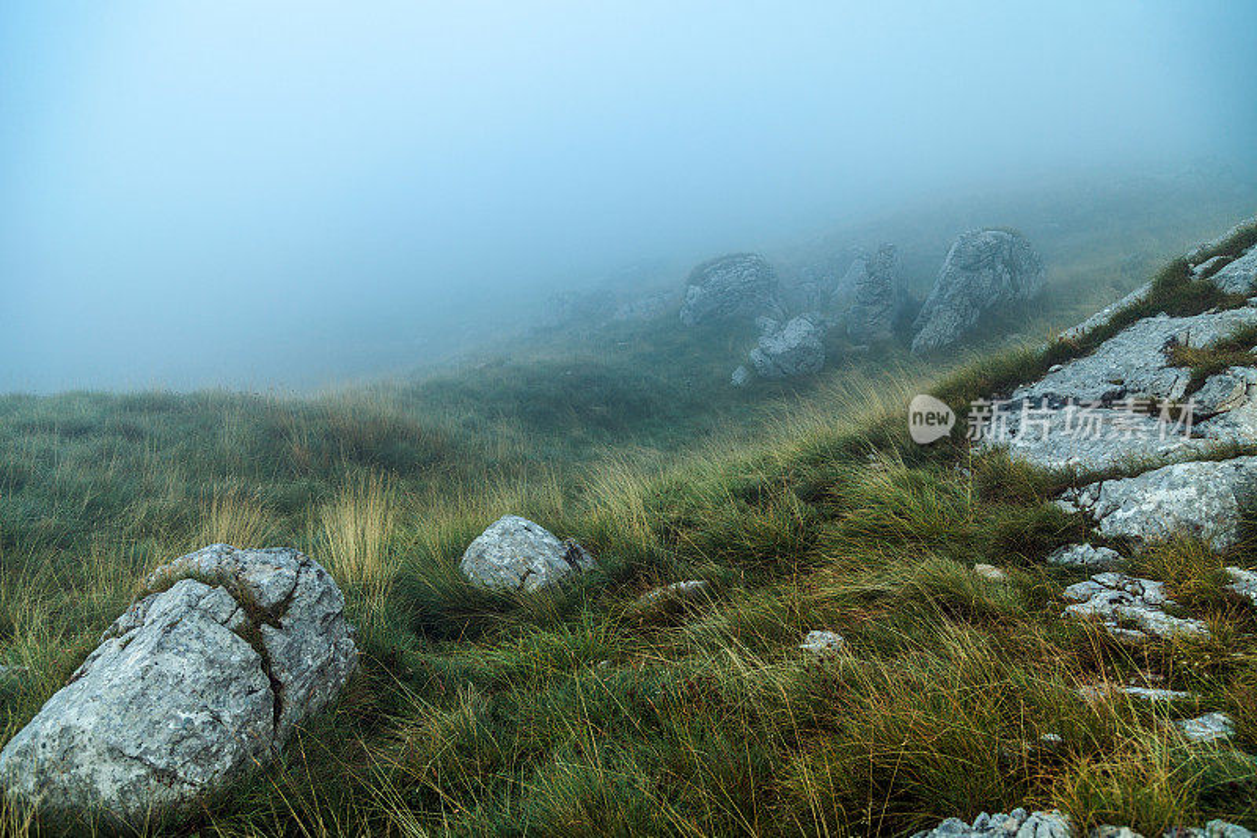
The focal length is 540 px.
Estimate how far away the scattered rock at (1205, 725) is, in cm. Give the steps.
Edge pixels: (1183, 734), (1232, 721)
Physical span ≈ 17.5 cm
Span in pixels = √((1232 - 1183)² + (734 - 721)²) = 51 px
Distance from the camera = focal length × physical span / span in pixels = 540 × 17.5 / 51 = 185.3 cm
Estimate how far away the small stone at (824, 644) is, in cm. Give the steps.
Edge pixels: (803, 637), (844, 647)
Physical span ≈ 23.3 cm
Span in pixels = √((844 - 803)² + (647 - 637)²) = 42 px
Distance from the camera = focal length × physical span / span in pixels = 540 × 23.3 / 42 = 299.6 cm
